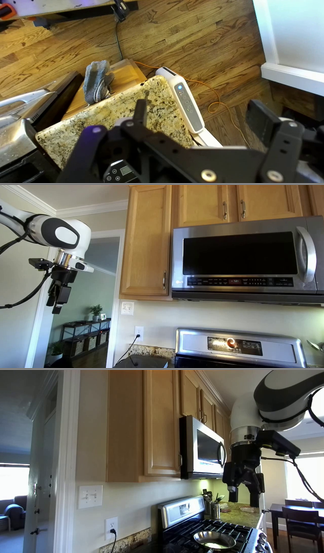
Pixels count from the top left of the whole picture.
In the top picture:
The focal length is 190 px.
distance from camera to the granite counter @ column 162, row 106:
0.63 m
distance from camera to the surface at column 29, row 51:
1.33 m
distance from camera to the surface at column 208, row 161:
0.08 m
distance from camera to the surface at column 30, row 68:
1.36 m
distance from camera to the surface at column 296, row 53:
1.50 m
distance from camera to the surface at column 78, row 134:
0.58 m
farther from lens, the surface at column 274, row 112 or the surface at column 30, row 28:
the surface at column 274, row 112
